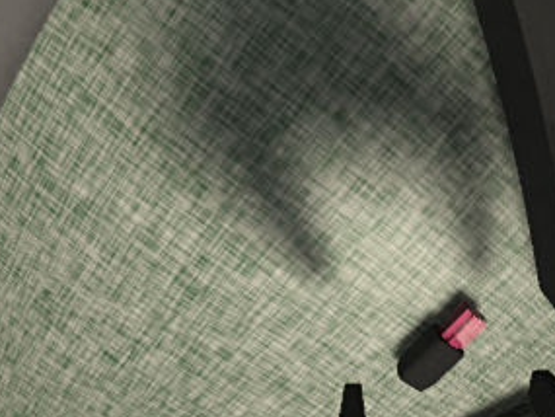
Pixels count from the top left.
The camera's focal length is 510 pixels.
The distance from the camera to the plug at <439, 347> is 18.2 centimeters.
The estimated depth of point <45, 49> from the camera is 17.3 centimeters.
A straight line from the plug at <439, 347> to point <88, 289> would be 14.2 centimeters long.
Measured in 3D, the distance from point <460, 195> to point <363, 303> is 5.5 centimeters.
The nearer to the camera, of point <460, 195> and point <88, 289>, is point <460, 195>.
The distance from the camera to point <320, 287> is 19.3 centimeters.
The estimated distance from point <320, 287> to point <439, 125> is 7.4 centimeters.
